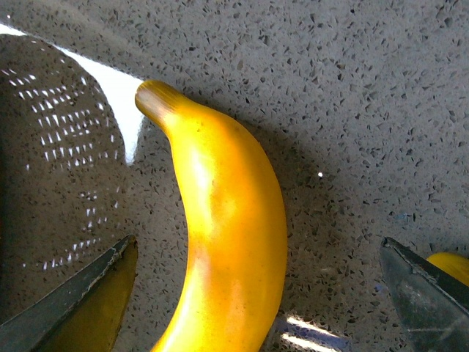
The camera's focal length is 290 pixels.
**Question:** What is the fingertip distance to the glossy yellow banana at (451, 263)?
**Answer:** roughly 7.2 cm

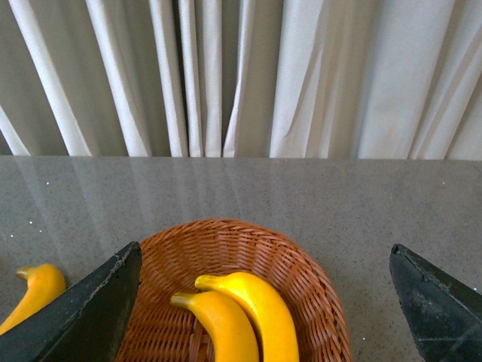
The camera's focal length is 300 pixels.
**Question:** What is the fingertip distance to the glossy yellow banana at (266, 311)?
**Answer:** roughly 20.2 cm

